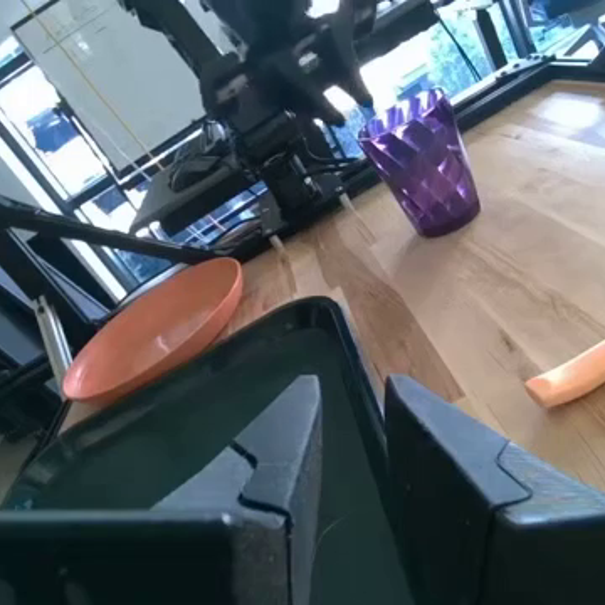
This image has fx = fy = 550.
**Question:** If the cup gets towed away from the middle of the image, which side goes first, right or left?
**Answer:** right

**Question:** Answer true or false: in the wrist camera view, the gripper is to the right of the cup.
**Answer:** false

